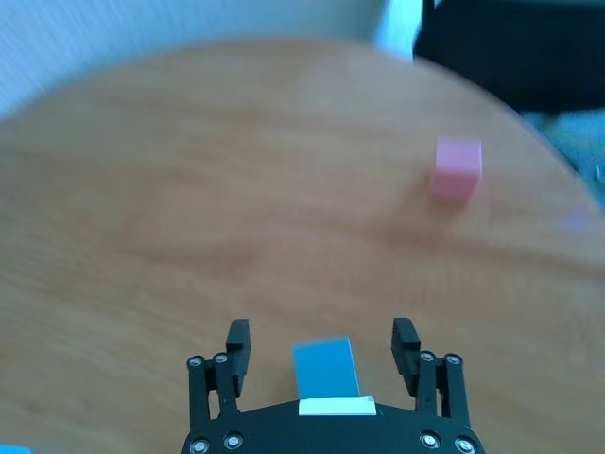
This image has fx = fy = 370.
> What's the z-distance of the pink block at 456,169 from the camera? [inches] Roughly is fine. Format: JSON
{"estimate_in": 10}
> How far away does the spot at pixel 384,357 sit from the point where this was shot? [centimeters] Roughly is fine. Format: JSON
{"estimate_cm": 22}
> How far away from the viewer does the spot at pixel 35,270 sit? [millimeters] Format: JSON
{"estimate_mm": 278}
